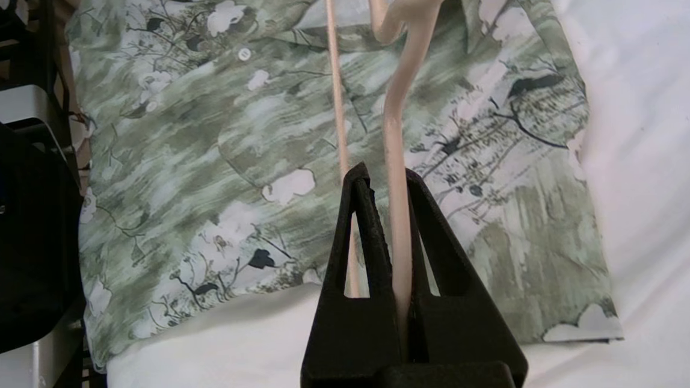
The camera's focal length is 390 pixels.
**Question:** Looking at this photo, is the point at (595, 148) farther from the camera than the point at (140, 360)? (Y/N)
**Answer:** N

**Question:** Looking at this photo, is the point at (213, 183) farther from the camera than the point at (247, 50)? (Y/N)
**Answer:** N

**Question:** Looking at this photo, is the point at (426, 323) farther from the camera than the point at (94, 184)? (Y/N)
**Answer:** N

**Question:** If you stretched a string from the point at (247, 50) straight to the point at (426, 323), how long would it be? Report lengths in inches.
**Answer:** 13.9 inches

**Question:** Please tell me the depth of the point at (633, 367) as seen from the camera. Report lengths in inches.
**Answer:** 7.3 inches

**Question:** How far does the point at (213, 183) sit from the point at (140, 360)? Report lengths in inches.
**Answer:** 5.8 inches

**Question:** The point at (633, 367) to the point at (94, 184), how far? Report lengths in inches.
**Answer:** 17.2 inches

